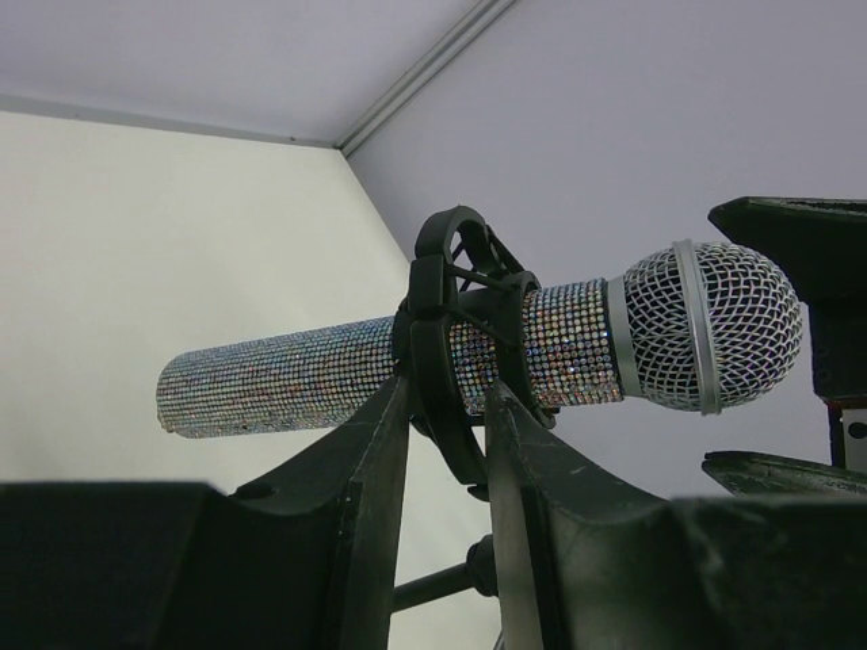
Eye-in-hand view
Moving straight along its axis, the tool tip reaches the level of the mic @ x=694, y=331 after 1cm.
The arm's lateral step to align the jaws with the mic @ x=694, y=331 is 7cm right.
